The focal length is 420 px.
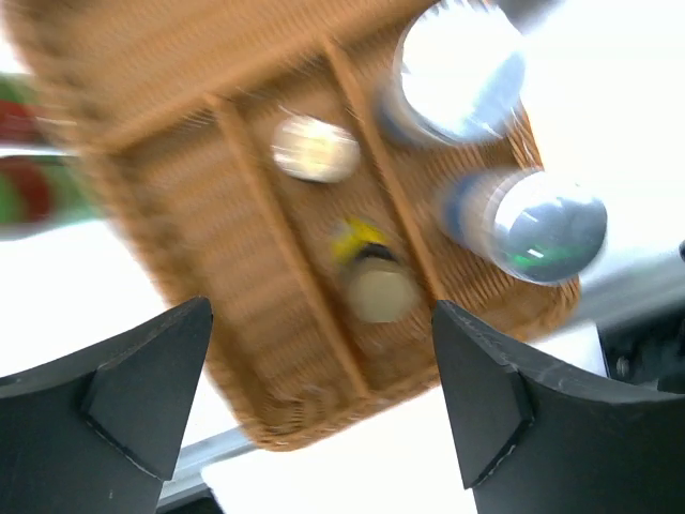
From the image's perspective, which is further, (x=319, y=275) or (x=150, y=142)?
(x=319, y=275)

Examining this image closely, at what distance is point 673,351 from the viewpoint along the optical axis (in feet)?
1.35

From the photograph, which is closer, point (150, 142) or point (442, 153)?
point (150, 142)

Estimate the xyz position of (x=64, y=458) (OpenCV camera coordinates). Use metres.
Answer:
(-0.046, 0.034, 0.072)

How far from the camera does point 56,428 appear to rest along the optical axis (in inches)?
2.72

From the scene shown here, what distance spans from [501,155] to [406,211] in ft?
0.29

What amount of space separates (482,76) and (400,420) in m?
0.33

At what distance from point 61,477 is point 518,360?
0.09 metres

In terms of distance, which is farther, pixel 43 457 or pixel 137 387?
pixel 137 387

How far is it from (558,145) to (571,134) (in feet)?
0.04

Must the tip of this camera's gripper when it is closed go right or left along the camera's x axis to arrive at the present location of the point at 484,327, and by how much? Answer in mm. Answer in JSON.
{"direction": "right", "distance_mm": 46}

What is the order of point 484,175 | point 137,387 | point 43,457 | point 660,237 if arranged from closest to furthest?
1. point 43,457
2. point 137,387
3. point 484,175
4. point 660,237

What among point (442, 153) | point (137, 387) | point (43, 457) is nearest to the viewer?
point (43, 457)

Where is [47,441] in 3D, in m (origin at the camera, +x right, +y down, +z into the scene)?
(-0.046, 0.029, 0.067)

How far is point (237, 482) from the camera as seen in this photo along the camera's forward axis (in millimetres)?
417

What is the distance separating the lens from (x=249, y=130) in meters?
0.33

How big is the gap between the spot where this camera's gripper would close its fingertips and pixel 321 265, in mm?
214

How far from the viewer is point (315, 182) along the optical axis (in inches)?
13.63

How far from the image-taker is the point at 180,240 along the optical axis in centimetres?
34.6

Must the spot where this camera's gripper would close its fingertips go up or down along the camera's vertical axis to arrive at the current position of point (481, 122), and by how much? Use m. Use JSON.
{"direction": "up", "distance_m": 0.081}

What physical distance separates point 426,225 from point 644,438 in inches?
12.53

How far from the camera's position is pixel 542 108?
34.9 cm

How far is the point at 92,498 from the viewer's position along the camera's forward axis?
8.1 centimetres

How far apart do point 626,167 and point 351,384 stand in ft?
1.01

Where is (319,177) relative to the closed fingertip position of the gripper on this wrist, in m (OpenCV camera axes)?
(-0.002, -0.056, 0.047)

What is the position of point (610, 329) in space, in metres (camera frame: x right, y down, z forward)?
(0.266, 0.066, 0.400)

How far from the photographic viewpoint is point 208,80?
0.32 meters
